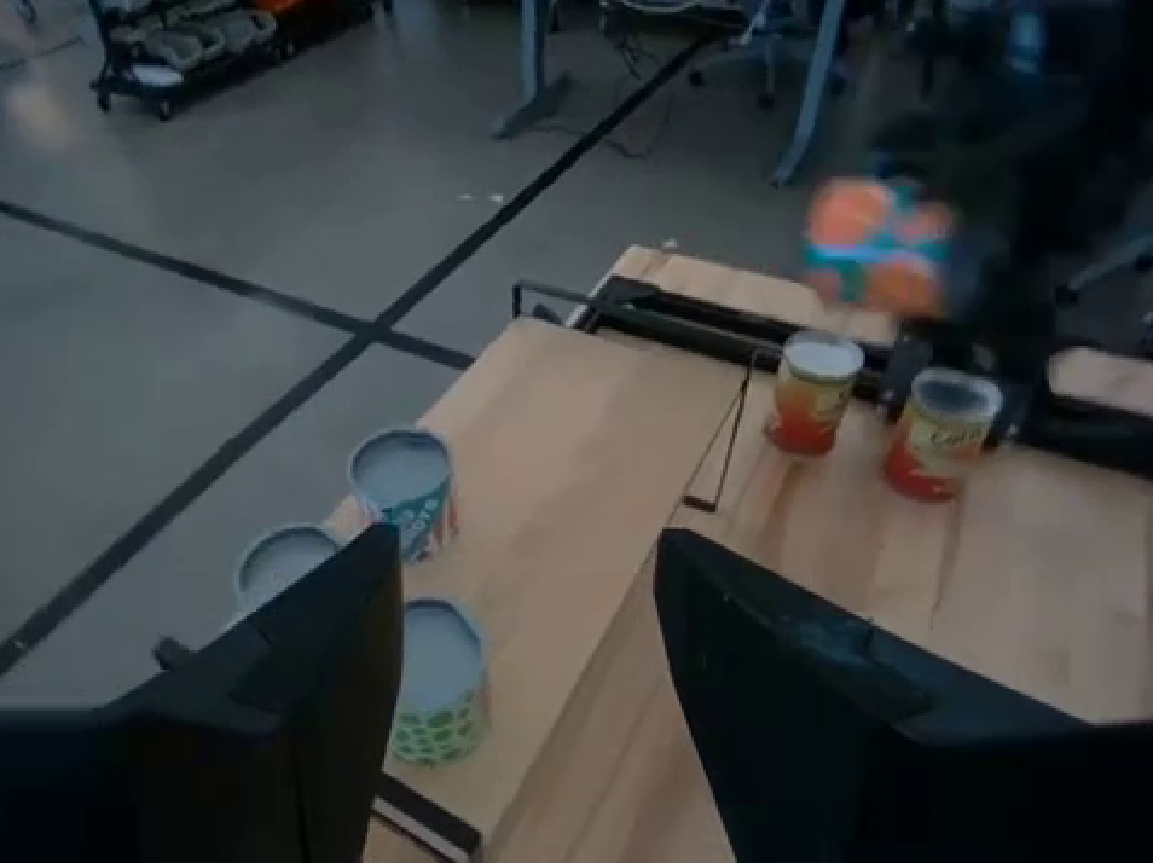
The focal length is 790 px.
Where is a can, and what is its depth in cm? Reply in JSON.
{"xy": [955, 400], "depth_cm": 66.2}
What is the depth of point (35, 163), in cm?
355.4
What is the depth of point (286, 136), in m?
3.656
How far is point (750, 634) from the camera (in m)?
0.079
